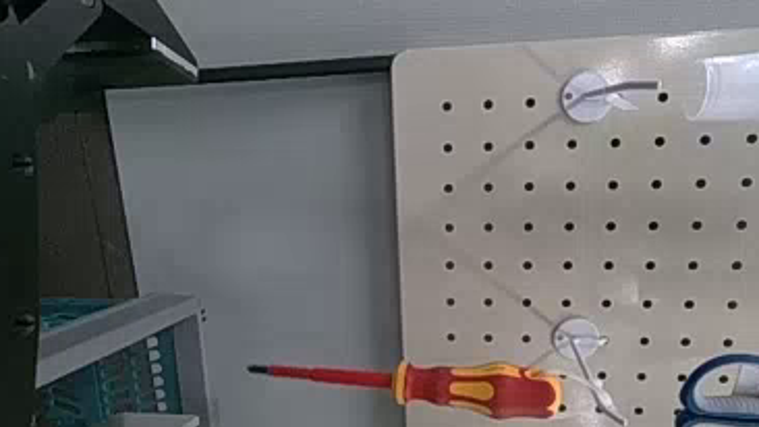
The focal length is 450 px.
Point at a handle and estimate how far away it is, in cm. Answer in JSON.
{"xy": [504, 390], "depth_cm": 25.9}
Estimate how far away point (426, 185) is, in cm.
33.0
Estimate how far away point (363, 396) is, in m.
0.41
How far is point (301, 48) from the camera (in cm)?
35.0
